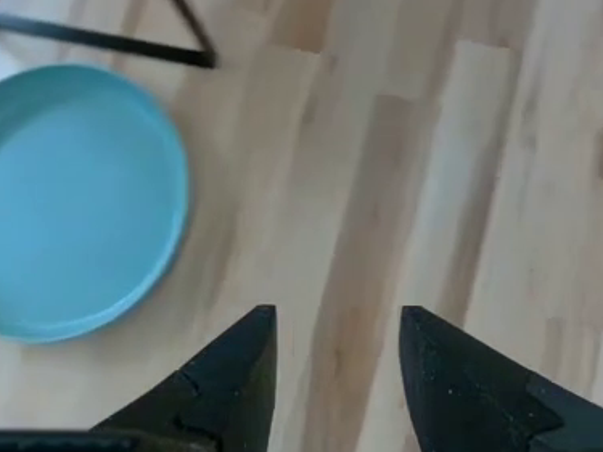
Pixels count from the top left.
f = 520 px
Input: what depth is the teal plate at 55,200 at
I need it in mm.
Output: 355 millimetres.
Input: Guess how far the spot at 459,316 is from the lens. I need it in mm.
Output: 317 millimetres.
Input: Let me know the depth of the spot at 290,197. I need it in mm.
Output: 342 millimetres.
